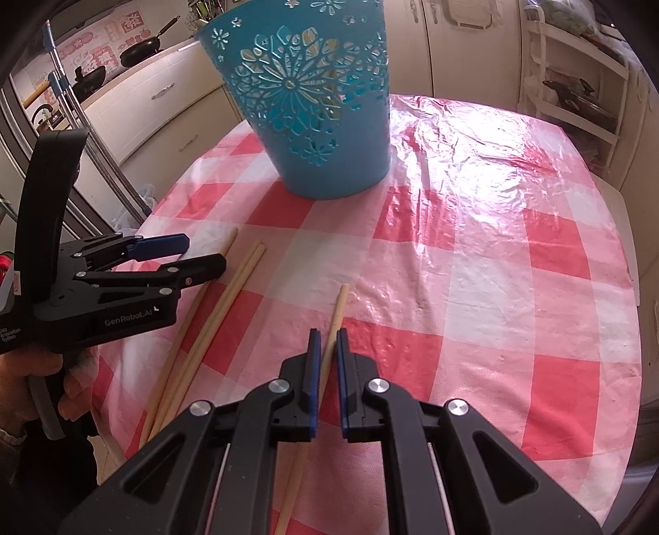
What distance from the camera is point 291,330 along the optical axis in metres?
0.145

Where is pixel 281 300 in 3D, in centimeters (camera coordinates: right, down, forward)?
(-3.0, 1.5, 15.9)

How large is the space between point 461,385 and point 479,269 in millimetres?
72

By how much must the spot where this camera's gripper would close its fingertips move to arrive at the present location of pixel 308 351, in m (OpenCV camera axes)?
(-0.010, -0.003, -0.021)

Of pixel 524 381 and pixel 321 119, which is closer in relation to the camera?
pixel 524 381

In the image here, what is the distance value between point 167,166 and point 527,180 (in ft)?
4.794

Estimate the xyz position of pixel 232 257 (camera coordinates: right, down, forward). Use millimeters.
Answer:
(-77, -15, 191)

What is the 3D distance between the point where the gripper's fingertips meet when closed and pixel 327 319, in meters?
0.019

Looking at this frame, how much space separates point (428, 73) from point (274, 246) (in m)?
1.163

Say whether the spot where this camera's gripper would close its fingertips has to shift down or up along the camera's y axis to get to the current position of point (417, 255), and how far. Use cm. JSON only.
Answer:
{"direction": "up", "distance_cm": 5.0}

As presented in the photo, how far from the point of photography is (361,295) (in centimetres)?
14.8

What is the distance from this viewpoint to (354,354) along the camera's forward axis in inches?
4.12

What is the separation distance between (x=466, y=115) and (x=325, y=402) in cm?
34.1

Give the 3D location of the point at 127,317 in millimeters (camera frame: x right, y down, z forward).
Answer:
(-99, 20, 94)

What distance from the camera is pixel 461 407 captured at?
0.214ft

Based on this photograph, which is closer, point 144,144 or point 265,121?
point 265,121

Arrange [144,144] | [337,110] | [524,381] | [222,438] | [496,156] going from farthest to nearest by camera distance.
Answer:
1. [144,144]
2. [496,156]
3. [337,110]
4. [524,381]
5. [222,438]

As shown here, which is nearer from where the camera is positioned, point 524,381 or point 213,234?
point 524,381

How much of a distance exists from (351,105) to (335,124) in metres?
0.017

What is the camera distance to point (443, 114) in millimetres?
247

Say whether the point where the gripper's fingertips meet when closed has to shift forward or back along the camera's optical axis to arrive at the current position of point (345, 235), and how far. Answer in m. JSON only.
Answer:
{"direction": "forward", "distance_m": 0.047}

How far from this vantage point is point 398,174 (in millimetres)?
200

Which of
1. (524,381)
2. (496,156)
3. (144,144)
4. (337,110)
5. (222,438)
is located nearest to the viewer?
(222,438)

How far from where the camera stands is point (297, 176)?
0.188m

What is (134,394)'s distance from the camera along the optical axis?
139 millimetres

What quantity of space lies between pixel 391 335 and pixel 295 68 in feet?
0.525

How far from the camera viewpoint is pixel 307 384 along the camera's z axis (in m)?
0.085
